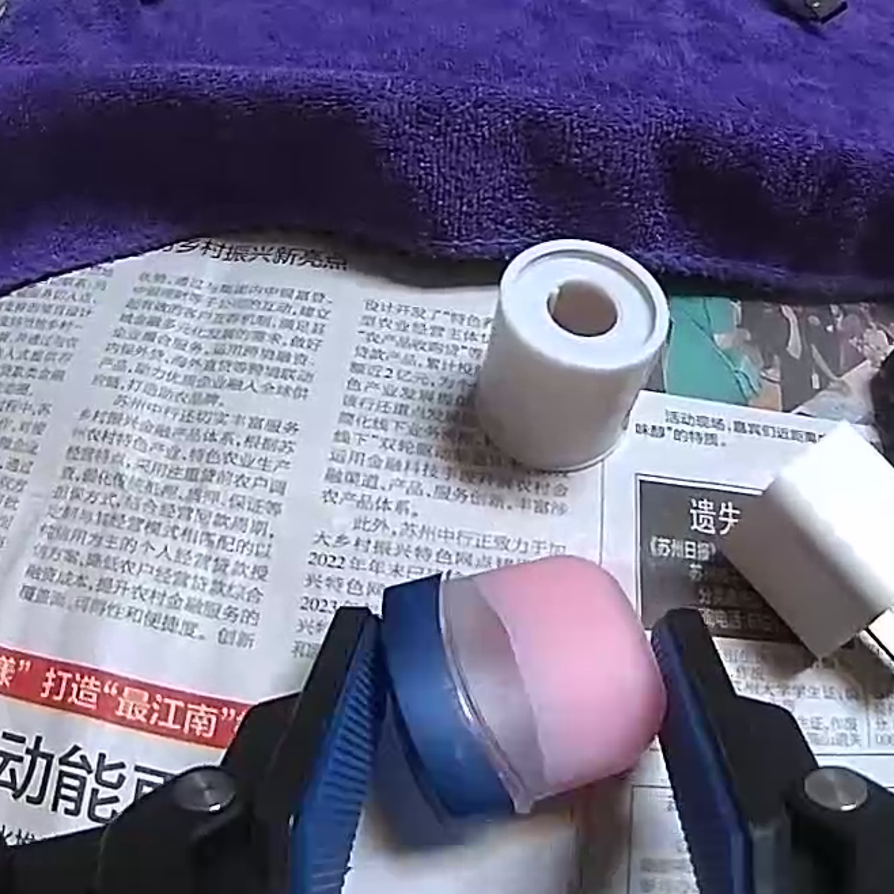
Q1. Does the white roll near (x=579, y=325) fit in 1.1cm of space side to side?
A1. No.

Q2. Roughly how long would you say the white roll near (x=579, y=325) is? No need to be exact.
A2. Probably 4cm.

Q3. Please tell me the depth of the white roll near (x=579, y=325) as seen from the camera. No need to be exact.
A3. Its depth is about 14cm.

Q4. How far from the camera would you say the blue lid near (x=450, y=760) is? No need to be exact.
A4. Maybe 10cm.

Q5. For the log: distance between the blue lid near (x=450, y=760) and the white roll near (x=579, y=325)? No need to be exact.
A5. Around 8cm, point to point.

